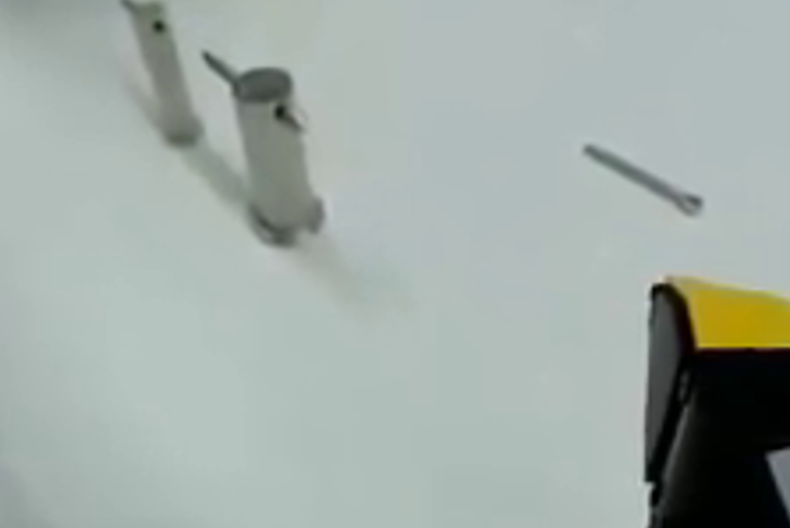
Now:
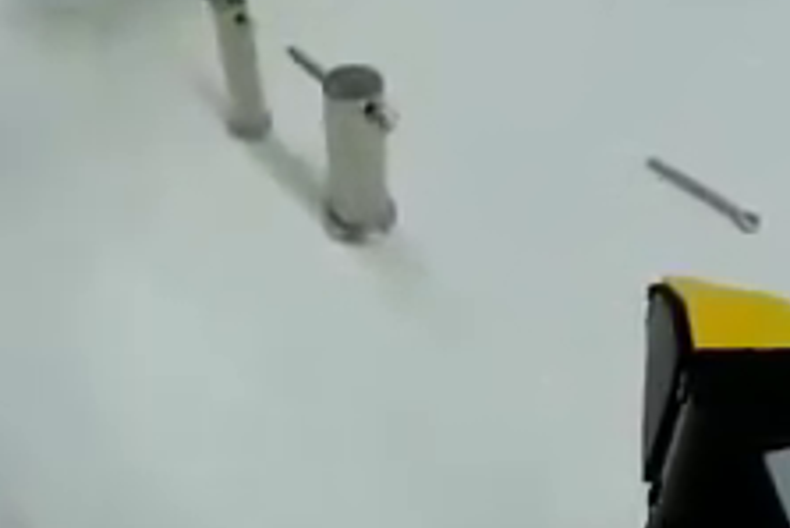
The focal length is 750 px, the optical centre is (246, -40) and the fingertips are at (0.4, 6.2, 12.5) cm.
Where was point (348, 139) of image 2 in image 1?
[264, 143]
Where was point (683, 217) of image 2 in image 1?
[625, 203]
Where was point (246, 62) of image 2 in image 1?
[171, 68]
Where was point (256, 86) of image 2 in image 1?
[184, 92]
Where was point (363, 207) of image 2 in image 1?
[289, 209]
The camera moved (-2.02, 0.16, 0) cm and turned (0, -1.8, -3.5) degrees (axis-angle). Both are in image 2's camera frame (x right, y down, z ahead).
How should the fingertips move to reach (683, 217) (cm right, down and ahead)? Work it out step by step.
Match in image 1: (625, 203)
Lens distortion: too large to triangulate
Depth by eye ≈ 22.7 cm
Right of the camera ≈ 15.8 cm
Down from the camera ≈ 9.3 cm
From the fingertips = (right, down, depth) − fingertips = (15.8, 9.3, 22.7) − (0.4, 6.2, 12.5) = (15.4, 3.1, 10.2) cm
Between the fingers? no
